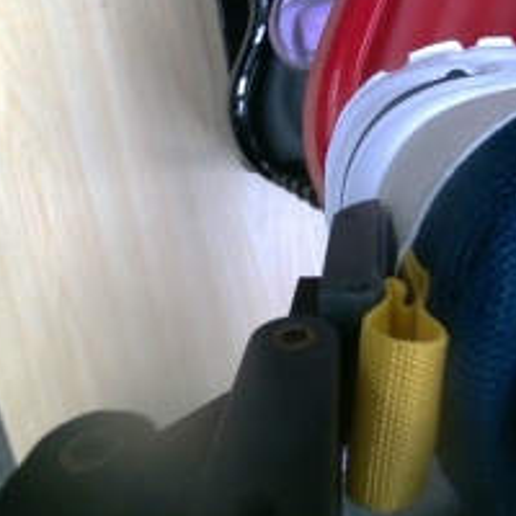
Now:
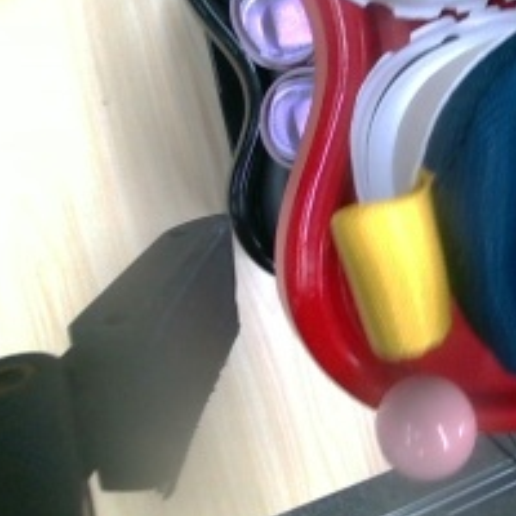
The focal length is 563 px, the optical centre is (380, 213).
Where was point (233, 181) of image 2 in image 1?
[235, 86]
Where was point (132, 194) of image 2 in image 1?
[127, 100]
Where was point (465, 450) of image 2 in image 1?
hidden
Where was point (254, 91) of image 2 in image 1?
out of view
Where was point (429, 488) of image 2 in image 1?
hidden
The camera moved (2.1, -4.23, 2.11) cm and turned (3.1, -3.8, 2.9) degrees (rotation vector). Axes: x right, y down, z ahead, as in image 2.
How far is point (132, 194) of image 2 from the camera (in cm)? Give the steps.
Match in image 1: (127, 100)
Lens distortion: small
Corrected for the turn = (127, 100) rotated by (-3.1, 3.8, -2.9) degrees = (168, 145)
Shift in y = 145 - 194 = -49 px
Pixels from centre = 145 - 213 = -68 px
Depth = (focal length * move down - pixels from centre * move ahead) / shift = (563 * (-4.23) - (-68) * 2.11) / (-49) = (-2381.49 - (-143.48)) / (-49) = -2238.01 / (-49) = 45.7 cm
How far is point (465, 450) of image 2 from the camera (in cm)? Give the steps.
Match in image 1: hidden, so can't triangulate
Depth by eye: about 16.7 cm
